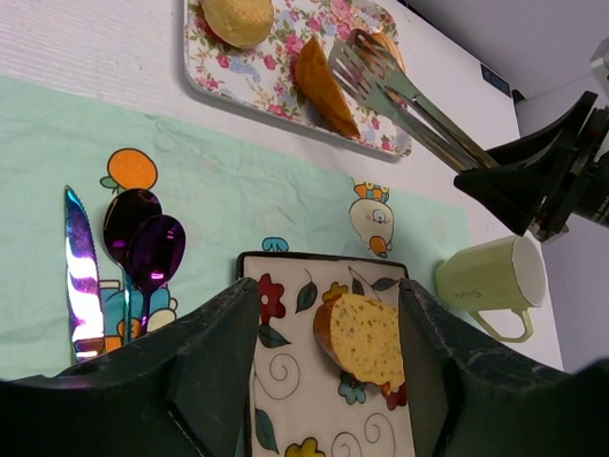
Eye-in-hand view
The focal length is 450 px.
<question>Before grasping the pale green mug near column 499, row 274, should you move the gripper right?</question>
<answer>yes</answer>
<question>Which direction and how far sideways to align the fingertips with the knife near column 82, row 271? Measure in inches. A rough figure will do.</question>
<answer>left by 7 in</answer>
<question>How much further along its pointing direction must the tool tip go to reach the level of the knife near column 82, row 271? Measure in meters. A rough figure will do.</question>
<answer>0.09 m</answer>
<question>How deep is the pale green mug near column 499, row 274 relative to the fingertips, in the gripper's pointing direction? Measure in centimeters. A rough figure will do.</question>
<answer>20 cm</answer>
